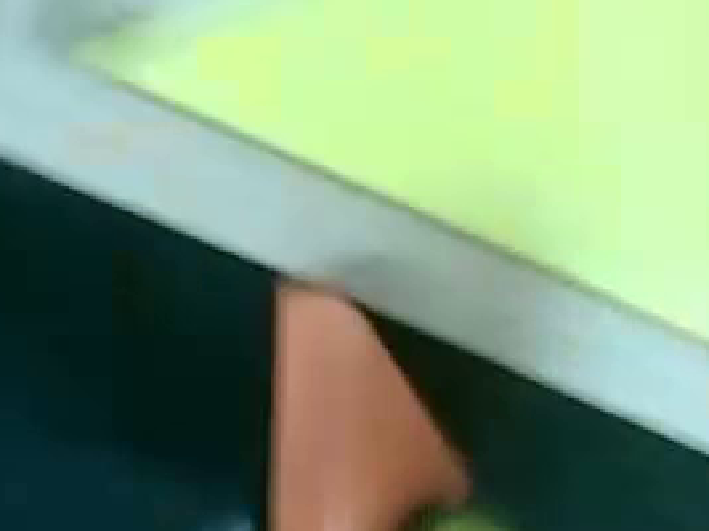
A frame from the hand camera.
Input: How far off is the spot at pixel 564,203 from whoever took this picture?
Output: 11.2 cm
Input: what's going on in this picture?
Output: it's a blurry close-up of a tilted, pale grey-edged object with a bright yellow-green surface, with a pinkish-orange pointed shape just below it and a dark background.
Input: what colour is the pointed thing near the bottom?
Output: pinkish orange
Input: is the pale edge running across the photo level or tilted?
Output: tilted, sloping down to the right
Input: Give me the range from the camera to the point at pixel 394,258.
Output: 11.4 cm
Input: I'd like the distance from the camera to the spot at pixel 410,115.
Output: 10.9 cm
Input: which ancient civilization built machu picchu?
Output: the inca
